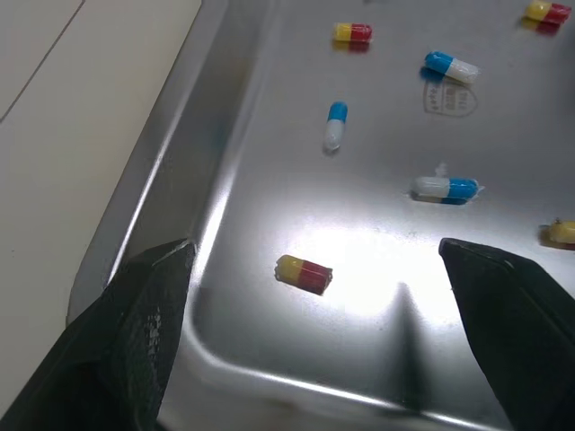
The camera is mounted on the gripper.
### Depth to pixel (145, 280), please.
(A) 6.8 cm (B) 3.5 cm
A

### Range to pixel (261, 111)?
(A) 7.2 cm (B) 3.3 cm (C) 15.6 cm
C

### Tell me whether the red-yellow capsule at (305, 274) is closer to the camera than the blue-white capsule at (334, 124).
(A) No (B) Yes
B

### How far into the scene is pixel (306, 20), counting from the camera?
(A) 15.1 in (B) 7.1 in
B

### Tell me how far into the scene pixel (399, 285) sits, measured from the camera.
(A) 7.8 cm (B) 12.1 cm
B

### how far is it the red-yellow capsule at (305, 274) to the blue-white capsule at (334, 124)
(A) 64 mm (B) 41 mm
A

